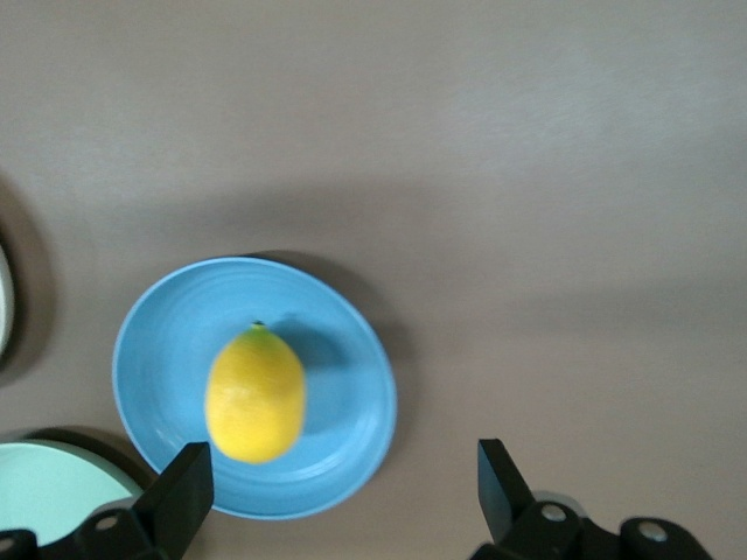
Looking down the gripper's axis, the fingertips are behind the empty pale green plate at column 47, row 497 by 188 mm.
Looking down the gripper's axis, the fingertips are behind the blue plate at column 351, row 408 by 154 mm.
Looking down the gripper's axis, the fingertips are behind the yellow lemon by 105 mm.
In the wrist camera view, aligning the jaws with the empty pale green plate at column 47, row 497 takes a move of 255 mm left and 139 mm down.
The left-right offset of the yellow lemon with respect to the end effector is 60 mm left.
